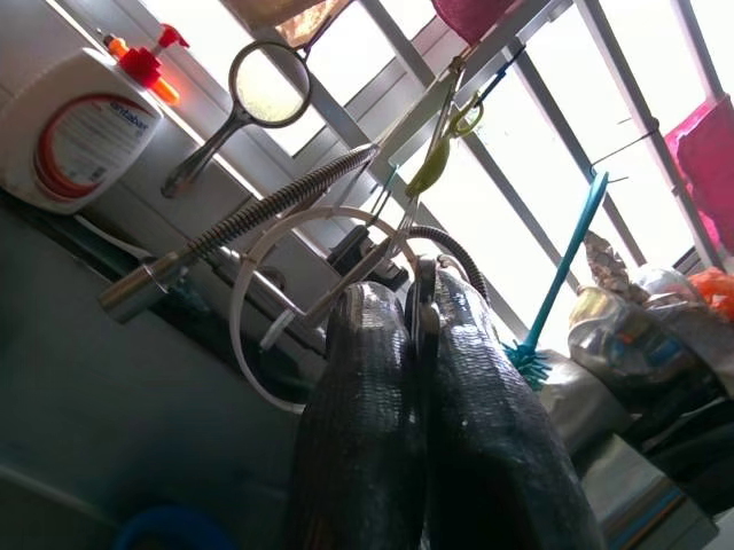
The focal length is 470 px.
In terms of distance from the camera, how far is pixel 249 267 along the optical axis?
42.4 centimetres

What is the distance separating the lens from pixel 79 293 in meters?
0.39

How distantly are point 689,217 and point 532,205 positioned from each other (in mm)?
303

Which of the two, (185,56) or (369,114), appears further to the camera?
(369,114)

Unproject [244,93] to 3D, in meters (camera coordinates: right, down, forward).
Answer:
(-0.122, -0.175, 0.439)

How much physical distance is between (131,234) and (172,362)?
0.13 meters

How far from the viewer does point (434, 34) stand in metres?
0.49

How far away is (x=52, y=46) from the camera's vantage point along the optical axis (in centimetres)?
37.1

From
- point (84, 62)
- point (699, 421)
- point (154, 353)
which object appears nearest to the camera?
point (84, 62)

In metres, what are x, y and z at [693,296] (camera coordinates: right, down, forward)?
(0.358, 0.025, 0.500)

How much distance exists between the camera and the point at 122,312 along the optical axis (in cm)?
26.4

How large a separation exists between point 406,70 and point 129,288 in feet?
1.20

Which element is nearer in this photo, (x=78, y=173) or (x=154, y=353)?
(x=78, y=173)

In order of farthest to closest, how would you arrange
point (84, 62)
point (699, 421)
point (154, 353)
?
1. point (699, 421)
2. point (154, 353)
3. point (84, 62)

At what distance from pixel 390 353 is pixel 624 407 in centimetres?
54.6

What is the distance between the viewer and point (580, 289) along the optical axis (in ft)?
1.92

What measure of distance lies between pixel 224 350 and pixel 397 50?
1.129ft

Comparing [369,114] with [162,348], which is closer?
[162,348]

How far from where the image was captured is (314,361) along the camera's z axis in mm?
507

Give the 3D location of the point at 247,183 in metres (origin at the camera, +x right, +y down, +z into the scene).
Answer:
(-0.124, -0.090, 0.456)

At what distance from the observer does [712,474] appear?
0.47 meters

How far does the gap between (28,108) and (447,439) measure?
41.3 cm

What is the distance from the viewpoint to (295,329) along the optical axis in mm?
472
